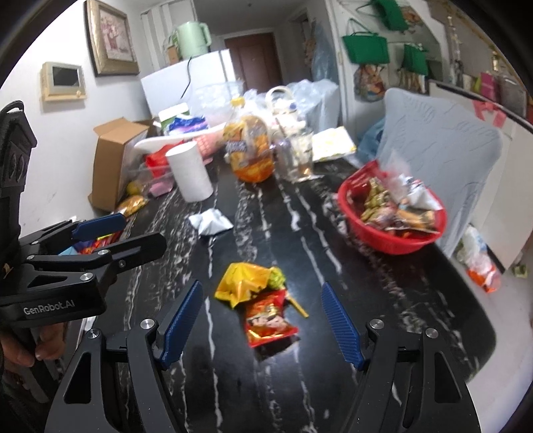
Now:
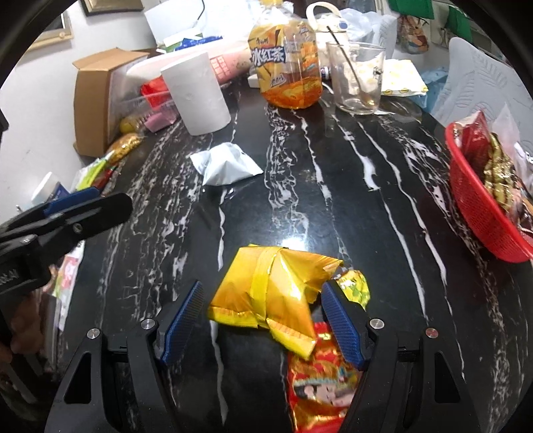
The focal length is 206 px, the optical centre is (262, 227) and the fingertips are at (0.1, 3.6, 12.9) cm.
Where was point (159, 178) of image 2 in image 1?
[167, 231]
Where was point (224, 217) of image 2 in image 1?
[211, 252]
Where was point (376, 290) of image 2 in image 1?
[292, 281]
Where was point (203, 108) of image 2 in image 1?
[195, 184]
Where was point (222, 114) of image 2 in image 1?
[207, 188]
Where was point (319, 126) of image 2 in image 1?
[270, 192]
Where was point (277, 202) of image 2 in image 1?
[240, 242]
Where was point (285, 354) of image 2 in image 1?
[246, 313]
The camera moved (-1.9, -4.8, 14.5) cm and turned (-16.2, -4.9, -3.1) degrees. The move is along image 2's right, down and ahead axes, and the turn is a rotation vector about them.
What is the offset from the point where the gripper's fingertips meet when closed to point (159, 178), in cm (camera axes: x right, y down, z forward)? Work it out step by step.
In image 1: (167, 231)
Lens distortion: large, but it has little effect on this depth
Corrected for the turn = (167, 231) rotated by (16.2, 4.9, 3.1) degrees = (186, 168)
Shift in x = 186 - 159 = 27 px
Pixels from centre = 186 - 262 = -76 px
Depth = (focal length × move right - pixels from centre × move ahead) / shift = (206 × (-1.9) - (-76) × 14.5) / 27 = (-391.4 - (-1102)) / 27 = 710.6 / 27 = 26.3 cm
Right of the camera ≈ -14.7 cm
Down from the camera ≈ -7.1 cm
Offset = (right, down, depth) - fingertips = (-14.7, -7.1, 26.3) - (0.1, 3.6, 12.9) = (-14.8, -10.7, 13.4) cm
Between the fingers? no
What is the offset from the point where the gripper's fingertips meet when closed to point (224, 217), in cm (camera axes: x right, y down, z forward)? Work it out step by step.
In image 1: (211, 252)
Lens distortion: small
Corrected for the turn = (211, 252) rotated by (16.2, 4.9, 3.1) degrees = (229, 191)
Shift in y = 191 - 217 = -26 px
Pixels from centre = 191 - 227 = -36 px
Depth = (focal length × move down - pixels from centre × move ahead) / shift = (206 × (-4.8) - (-36) × 14.5) / (-26) = (-988.8 - (-522)) / (-26) = -466.8 / (-26) = 18.0 cm
Right of the camera = (x - centre x) × depth / focal length = (224 - 262) × 18.0 / 206 = -3.3 cm
Down from the camera = (y - centre y) × depth / focal length = (217 - 227) × 18.0 / 206 = -0.9 cm
Offset = (right, down, depth) - fingertips = (-3.3, -0.9, 18.0) - (0.1, 3.6, 12.9) = (-3.4, -4.5, 5.1) cm
Between the fingers? no
